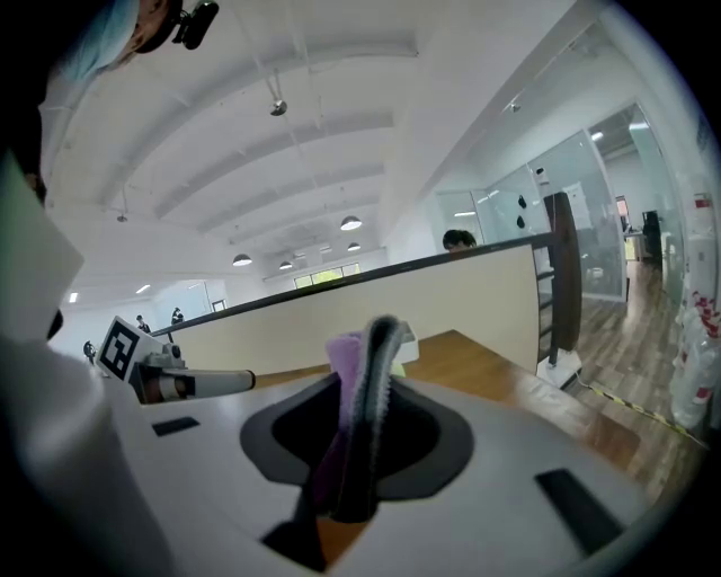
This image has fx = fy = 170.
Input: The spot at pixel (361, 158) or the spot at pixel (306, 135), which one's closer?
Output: The spot at pixel (306, 135).
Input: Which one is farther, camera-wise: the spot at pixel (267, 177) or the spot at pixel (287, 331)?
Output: The spot at pixel (267, 177).
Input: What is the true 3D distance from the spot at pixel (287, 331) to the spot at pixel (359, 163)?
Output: 13.9 feet.
